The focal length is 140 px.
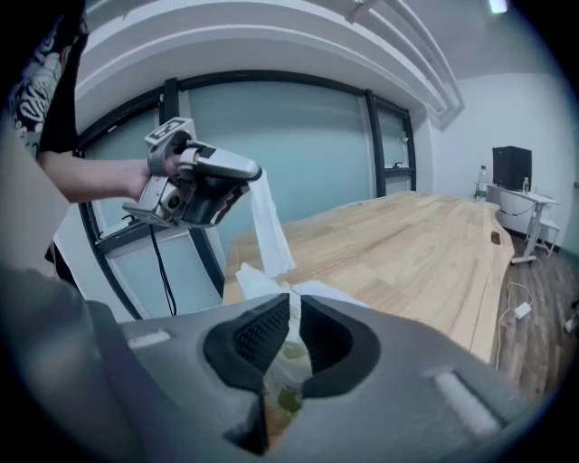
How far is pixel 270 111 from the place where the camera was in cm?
82.8

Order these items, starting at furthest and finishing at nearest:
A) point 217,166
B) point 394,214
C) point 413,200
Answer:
point 413,200 → point 394,214 → point 217,166

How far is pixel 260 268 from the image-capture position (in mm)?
341

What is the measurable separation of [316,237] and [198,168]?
0.383 meters

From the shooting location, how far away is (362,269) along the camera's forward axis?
0.256 meters

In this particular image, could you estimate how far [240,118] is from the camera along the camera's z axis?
0.773 m

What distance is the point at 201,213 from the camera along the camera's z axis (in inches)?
6.67

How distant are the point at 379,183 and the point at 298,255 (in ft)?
4.716

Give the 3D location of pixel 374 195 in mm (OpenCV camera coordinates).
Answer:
(956, -353, 1406)

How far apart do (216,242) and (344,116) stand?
157.1 cm

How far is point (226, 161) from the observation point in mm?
147

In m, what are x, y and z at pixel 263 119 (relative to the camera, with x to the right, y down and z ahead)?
(-0.201, -0.773, 0.832)

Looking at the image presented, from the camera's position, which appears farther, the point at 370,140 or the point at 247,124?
the point at 370,140

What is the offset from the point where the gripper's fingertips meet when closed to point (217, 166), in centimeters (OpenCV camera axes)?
(-8.1, -12.4, 3.7)

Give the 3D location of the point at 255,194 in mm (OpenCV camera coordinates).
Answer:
(-45, -40, 166)

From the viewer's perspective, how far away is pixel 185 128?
5.43 inches

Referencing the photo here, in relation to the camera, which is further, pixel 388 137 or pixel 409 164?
pixel 409 164

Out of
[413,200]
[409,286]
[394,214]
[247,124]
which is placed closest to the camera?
[409,286]

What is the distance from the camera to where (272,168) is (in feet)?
3.129

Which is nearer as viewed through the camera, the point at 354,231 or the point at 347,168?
the point at 354,231

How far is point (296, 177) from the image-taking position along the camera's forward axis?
1035 mm

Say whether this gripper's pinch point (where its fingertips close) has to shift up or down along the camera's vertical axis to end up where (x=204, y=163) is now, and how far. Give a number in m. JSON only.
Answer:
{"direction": "up", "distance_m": 0.128}

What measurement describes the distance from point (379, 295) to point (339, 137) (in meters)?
1.325

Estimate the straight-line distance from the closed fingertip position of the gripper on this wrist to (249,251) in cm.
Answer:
36.7

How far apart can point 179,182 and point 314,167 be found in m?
1.067

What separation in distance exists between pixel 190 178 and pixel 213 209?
5.4cm

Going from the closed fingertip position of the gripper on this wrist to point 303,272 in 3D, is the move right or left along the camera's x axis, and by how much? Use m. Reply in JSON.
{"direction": "right", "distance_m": 0.033}
